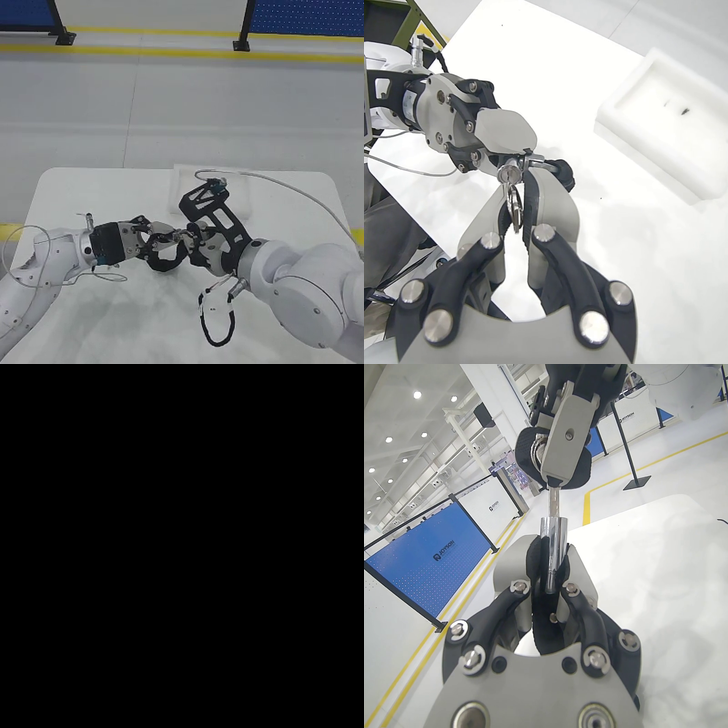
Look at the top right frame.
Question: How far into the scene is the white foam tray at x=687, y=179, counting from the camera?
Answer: ~38.3 cm

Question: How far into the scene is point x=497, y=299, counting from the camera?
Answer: ~42.0 cm

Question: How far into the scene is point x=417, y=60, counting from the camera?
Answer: ~21.4 cm

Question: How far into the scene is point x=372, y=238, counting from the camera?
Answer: ~54.3 cm

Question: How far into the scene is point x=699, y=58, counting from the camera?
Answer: ~105.9 cm

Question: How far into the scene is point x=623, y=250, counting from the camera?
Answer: ~40.7 cm

